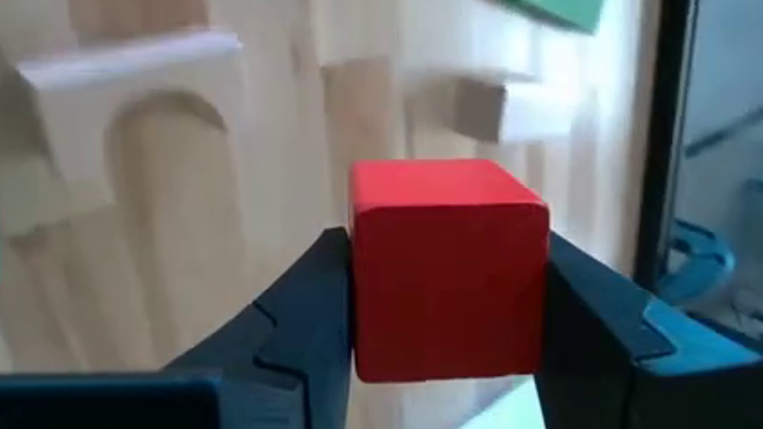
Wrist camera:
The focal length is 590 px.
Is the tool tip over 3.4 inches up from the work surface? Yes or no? Yes.
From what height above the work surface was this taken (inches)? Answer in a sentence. It's 8.1 inches up.
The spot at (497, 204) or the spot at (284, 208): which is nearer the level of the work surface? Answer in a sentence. The spot at (284, 208) is lower.
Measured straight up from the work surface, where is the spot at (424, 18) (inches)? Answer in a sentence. Its height is 0.0 inches.
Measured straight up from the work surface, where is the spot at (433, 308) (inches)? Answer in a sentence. Its height is 5.9 inches.
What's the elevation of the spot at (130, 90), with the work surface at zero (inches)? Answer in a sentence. Its height is 1.1 inches.
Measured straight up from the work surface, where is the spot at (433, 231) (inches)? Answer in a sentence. It's 5.9 inches up.
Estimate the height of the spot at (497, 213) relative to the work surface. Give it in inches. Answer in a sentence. It's 6.1 inches up.
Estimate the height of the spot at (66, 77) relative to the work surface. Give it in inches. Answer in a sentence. It's 1.1 inches up.
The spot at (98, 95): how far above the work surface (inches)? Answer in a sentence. It's 1.1 inches up.
